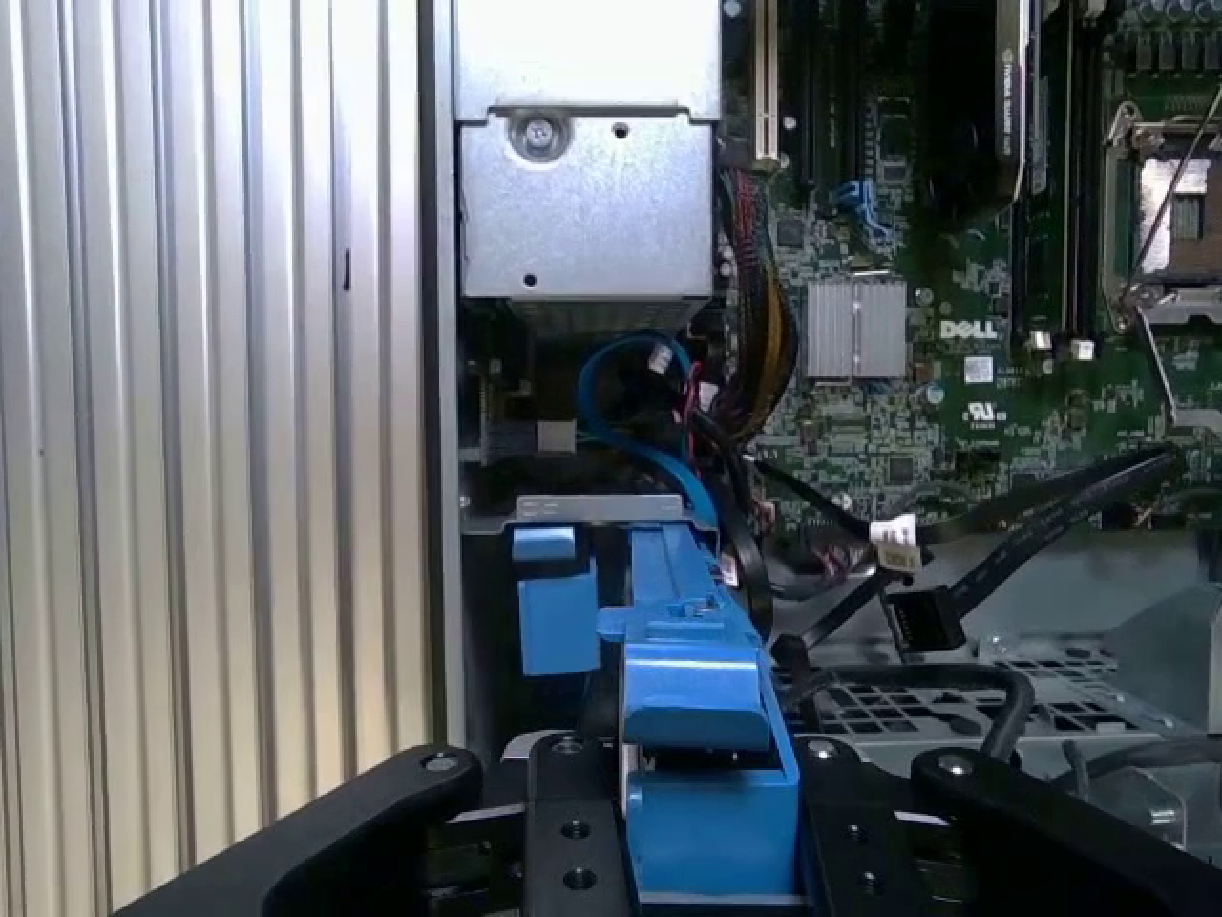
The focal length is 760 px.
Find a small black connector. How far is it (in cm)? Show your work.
Position in the image: (927, 616)
Opposite edges: (897, 630), (957, 611)
Apparent span = √((957 - 897)² + (630 - 611)²) = 63 px
Physical span ≈ 1.4 cm
Depth = focal length · physical span / apparent span = 760 · 1.4 / 63 = 16.9 cm
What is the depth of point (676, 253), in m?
0.188
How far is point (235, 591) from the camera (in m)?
0.351
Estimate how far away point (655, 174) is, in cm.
18.6
